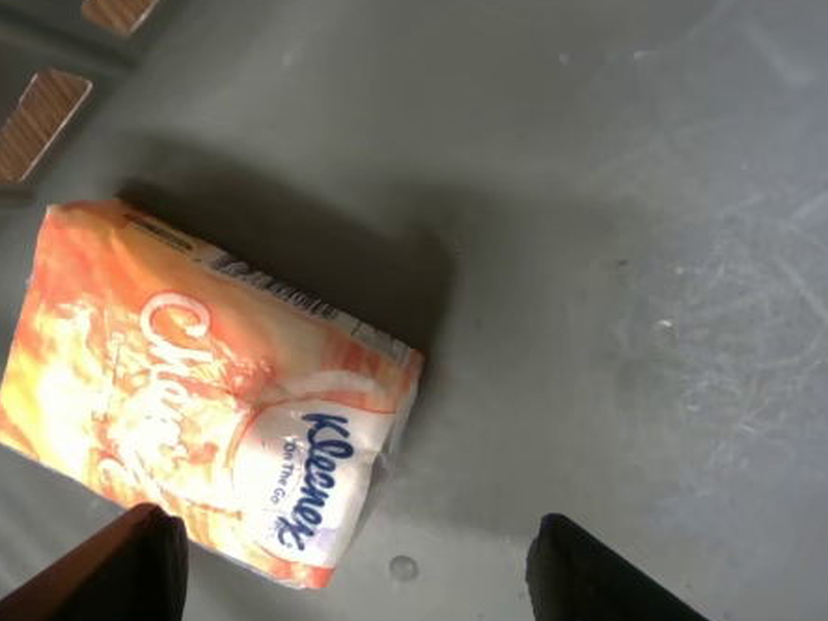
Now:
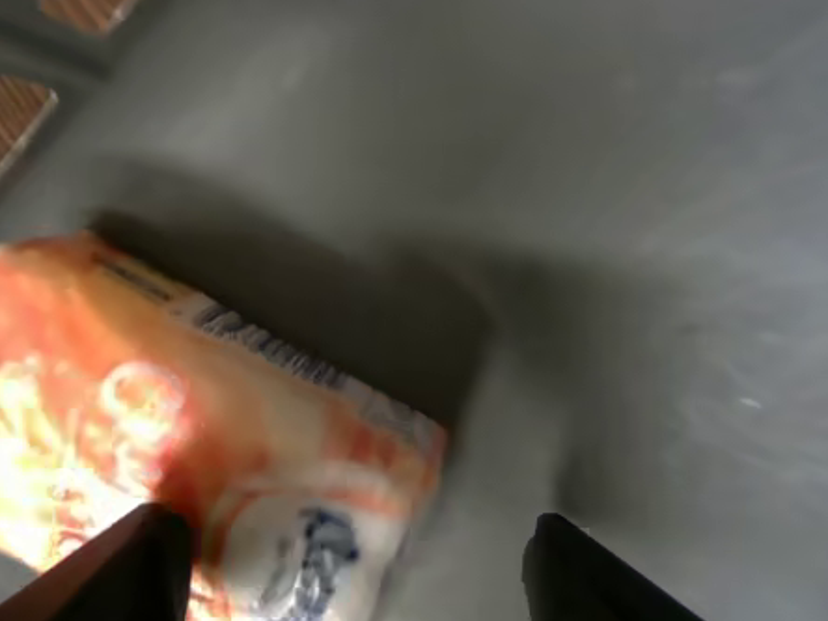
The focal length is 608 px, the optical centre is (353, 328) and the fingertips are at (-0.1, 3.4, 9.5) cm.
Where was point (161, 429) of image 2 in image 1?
[188, 352]
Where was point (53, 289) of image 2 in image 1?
[98, 240]
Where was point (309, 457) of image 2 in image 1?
[310, 369]
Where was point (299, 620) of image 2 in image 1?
[304, 512]
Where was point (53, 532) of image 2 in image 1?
[92, 449]
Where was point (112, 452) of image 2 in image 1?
[145, 375]
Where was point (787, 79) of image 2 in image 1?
[688, 55]
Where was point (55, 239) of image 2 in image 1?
[94, 202]
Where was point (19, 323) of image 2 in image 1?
[70, 268]
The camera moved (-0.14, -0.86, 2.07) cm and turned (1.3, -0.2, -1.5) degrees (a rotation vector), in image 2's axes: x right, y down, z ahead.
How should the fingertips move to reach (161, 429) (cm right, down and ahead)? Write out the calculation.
Same point in image 1: (188, 352)
Lens distortion: small
Without the rotation = (188, 352) rotated by (-1.3, 0.2, 1.5) degrees = (189, 361)
Shift in y = 361 − 429 = -68 px
Pixels from centre = 361 − 328 = 33 px
Depth = (focal length × move down − pixels from centre × move ahead) / shift = (608 × (-0.86) − 33 × 2.07) / (-68) = (-522.88 − 68.31) / (-68) = -591.19 / (-68) = 8.7 cm
Right of the camera = (x − centre x) × depth / focal length = (161 − 353) × 8.7 / 608 = -2.7 cm
Down from the camera = (y − centre y) × depth / focal length = (429 − 328) × 8.7 / 608 = 1.4 cm
Offset = (right, down, depth) − fingertips = (-2.7, 1.4, 8.7) − (-0.1, 3.4, 9.5) = (-2.6, -2.0, -0.8) cm
Between the fingers? no
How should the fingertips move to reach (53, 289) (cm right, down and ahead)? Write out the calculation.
Same point in image 1: (98, 240)
Lens distortion: small
Without the rotation = (98, 240) rotated by (-1.3, 0.2, 1.5) degrees = (103, 248)
Shift in x = 103 − 53 = 50 px
Pixels from centre = 103 − 353 = -250 px
Depth = (focal length × move right − pixels from centre × move ahead) / shift = (608 × (-0.14) − (-250) × 2.07) / 50 = (-85.12 − (-517.5)) / 50 = 432.38 / 50 = 8.6 cm
Right of the camera = (x − centre x) × depth / focal length = (53 − 353) × 8.6 / 608 = -4.2 cm
Down from the camera = (y − centre y) × depth / focal length = (289 − 328) × 8.6 / 608 = -0.6 cm
Offset = (right, down, depth) − fingertips = (-4.2, -0.6, 8.6) − (-0.1, 3.4, 9.5) = (-4.1, -4.0, -0.9) cm
Between the fingers? no
